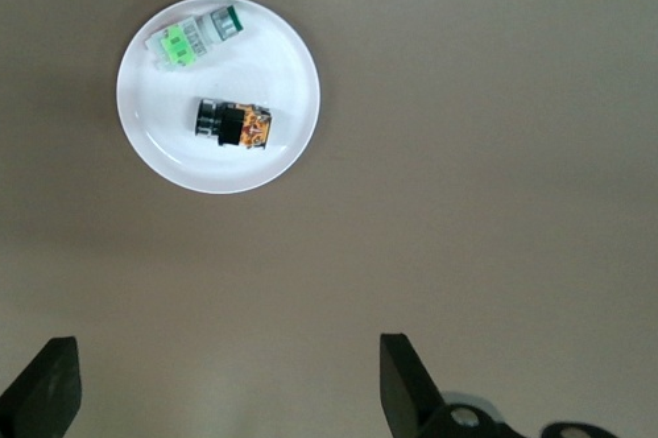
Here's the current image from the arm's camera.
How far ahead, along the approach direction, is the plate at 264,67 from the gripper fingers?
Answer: Around 32.0 centimetres forward.
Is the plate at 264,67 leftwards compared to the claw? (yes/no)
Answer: No.
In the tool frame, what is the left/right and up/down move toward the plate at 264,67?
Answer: Shift 1.5 centimetres right and 10.7 centimetres up.
